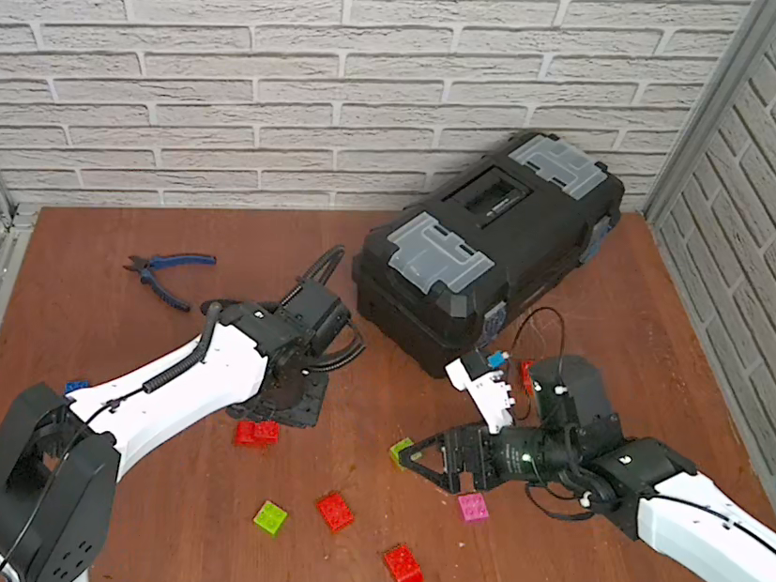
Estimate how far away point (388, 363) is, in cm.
103.5
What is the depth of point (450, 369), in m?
0.767
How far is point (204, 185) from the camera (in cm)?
123.2
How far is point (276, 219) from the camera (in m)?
1.228
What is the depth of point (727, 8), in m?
0.975
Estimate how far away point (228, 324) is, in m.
0.628
